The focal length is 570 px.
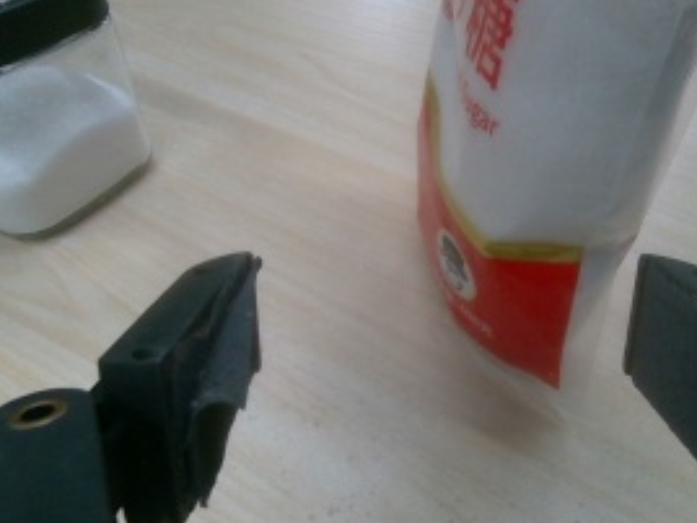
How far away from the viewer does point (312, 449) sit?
163 millimetres

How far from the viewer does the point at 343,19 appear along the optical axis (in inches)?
14.38

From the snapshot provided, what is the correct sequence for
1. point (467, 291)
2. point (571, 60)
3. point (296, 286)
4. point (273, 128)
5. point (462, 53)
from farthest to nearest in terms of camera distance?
1. point (273, 128)
2. point (296, 286)
3. point (467, 291)
4. point (462, 53)
5. point (571, 60)

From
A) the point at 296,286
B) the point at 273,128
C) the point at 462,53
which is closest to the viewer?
the point at 462,53

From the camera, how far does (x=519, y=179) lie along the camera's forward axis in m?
0.12

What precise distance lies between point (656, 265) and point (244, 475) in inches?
4.76

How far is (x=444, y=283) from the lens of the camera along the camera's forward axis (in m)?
0.17

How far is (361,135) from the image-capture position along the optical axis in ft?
0.89

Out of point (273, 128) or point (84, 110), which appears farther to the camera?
point (273, 128)

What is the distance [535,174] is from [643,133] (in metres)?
0.02

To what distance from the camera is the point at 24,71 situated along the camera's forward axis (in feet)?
0.61

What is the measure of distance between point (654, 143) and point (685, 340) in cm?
3.8

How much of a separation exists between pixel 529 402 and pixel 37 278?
0.589 ft

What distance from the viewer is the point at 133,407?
0.205 ft

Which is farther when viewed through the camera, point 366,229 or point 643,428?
point 366,229

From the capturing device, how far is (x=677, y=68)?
0.285 feet

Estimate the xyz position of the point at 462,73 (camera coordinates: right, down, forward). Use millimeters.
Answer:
(26, -43, 126)

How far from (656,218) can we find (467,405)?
122 millimetres

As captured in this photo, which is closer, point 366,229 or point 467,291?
point 467,291

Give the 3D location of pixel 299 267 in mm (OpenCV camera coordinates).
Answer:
(-18, 2, 212)

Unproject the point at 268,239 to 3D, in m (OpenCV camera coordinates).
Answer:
(-0.031, -0.009, 0.224)

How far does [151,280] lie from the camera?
0.694 ft
